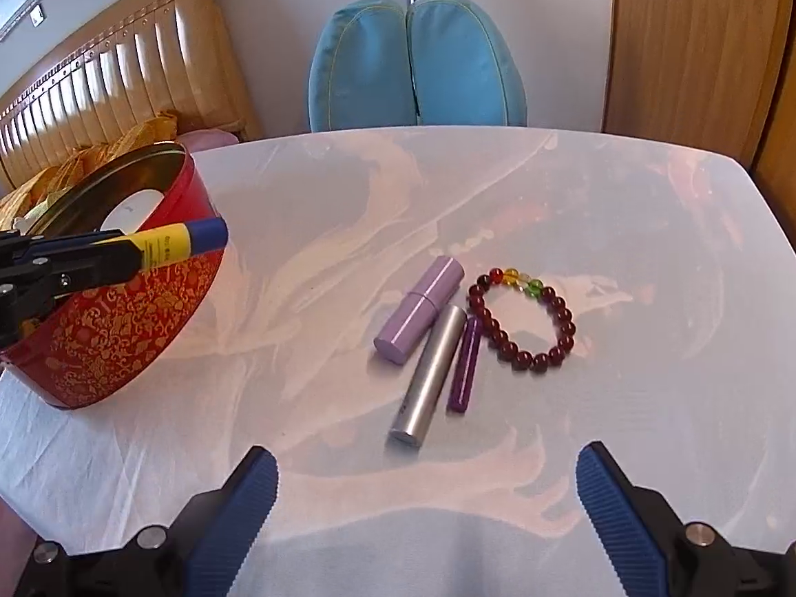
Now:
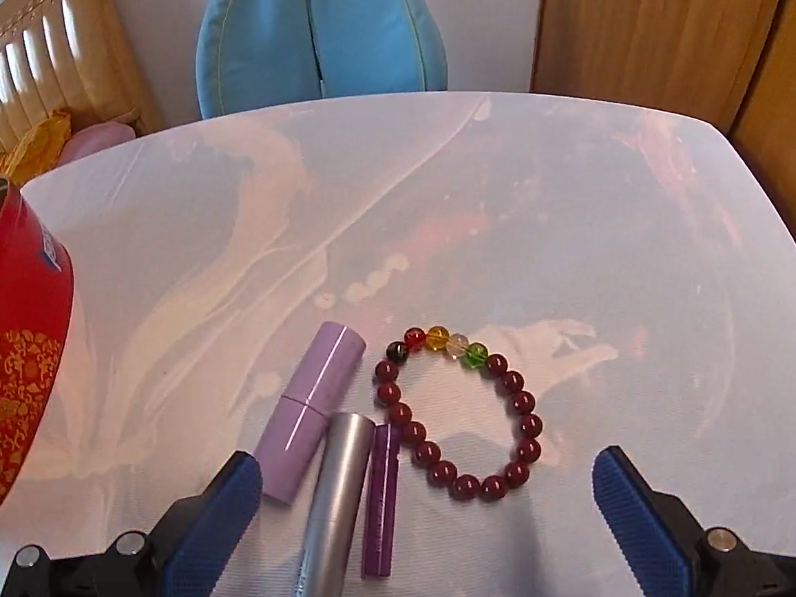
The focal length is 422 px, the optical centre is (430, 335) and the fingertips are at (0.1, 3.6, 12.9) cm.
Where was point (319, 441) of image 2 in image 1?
[428, 328]
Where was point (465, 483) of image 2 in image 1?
[523, 356]
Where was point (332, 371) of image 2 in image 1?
[443, 280]
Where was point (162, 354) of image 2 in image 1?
[310, 277]
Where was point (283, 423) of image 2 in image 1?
[406, 309]
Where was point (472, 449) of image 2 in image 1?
[528, 340]
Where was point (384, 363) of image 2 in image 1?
[475, 285]
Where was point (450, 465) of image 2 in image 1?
[514, 344]
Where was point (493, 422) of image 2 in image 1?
[543, 327]
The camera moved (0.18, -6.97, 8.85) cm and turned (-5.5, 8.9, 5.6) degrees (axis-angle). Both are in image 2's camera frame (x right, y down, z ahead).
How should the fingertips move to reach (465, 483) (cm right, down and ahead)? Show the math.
In image 1: (523, 356)
Lens distortion: small
Corrected for the turn = (523, 356) rotated by (5.5, -8.9, -5.6) degrees = (456, 310)
Disparity in y = 310 − 483 = -173 px
Pixels from centre = 310 − 335 = -25 px
Depth = (focal length × move down − pixels from centre × move ahead) / disparity = (422 × (-6.97) − (-25) × 8.85) / (-173) = (-2941.34 − (-221.25)) / (-173) = -2720.09 / (-173) = 15.7 cm
Right of the camera ≈ 1.4 cm
Down from the camera ≈ 5.8 cm
Offset = (right, down, depth) − fingertips = (1.4, 5.8, 15.7) − (0.1, 3.6, 12.9) = (1.3, 2.2, 2.8) cm
Between the fingers? no
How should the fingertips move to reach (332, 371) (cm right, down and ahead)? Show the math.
In image 1: (443, 280)
Lens distortion: small
Corrected for the turn = (443, 280) rotated by (5.5, -8.9, -5.6) degrees = (369, 240)
Disparity in y = 240 − 371 = -131 px
Pixels from centre = 240 − 335 = -95 px
Depth = (focal length × move down − pixels from centre × move ahead) / disparity = (422 × (-6.97) − (-95) × 8.85) / (-131) = (-2941.34 − (-840.75)) / (-131) = -2100.59 / (-131) = 16.0 cm
Right of the camera = (x − centre x) × depth / focal length = (332 − 430) × 16.0 / 422 = -3.7 cm
Down from the camera = (y − centre y) × depth / focal length = (371 − 335) × 16.0 / 422 = 1.4 cm
Offset = (right, down, depth) − fingertips = (-3.7, 1.4, 16.0) − (0.1, 3.6, 12.9) = (-3.8, -2.2, 3.1) cm
Between the fingers? no
